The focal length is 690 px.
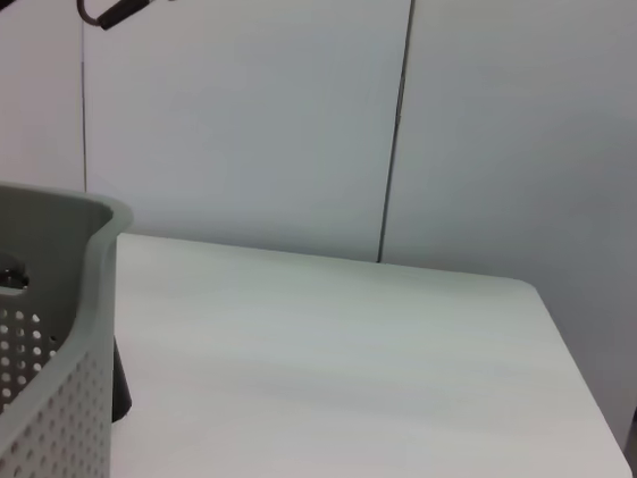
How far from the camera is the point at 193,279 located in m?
0.76

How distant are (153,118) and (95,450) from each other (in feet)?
1.92

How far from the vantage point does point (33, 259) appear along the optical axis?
378 millimetres

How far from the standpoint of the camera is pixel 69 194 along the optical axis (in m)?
0.36

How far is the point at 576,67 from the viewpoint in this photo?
810mm

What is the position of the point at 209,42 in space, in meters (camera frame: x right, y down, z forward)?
(-0.129, -0.233, 0.825)

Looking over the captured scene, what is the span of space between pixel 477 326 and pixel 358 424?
0.24m

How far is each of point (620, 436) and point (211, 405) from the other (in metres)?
0.69

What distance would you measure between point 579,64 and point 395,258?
31.4 cm

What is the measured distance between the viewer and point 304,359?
60.8 cm

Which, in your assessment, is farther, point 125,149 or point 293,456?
point 125,149

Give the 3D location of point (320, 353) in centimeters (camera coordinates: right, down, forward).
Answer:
(0.2, 10.3, 62.1)

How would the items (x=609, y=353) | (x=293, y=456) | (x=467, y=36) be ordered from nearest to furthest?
(x=293, y=456), (x=467, y=36), (x=609, y=353)

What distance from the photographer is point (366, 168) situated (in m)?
0.86

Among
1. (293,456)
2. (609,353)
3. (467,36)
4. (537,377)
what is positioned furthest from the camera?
(609,353)

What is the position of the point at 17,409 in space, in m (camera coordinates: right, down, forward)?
(-0.103, 0.058, 0.237)

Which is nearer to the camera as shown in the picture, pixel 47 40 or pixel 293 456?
pixel 293 456

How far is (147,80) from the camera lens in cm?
84.4

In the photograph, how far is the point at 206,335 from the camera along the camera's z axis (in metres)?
0.63

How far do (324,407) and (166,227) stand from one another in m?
0.44

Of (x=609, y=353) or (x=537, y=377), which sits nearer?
(x=537, y=377)

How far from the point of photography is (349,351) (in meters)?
0.63

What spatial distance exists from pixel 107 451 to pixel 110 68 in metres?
0.59
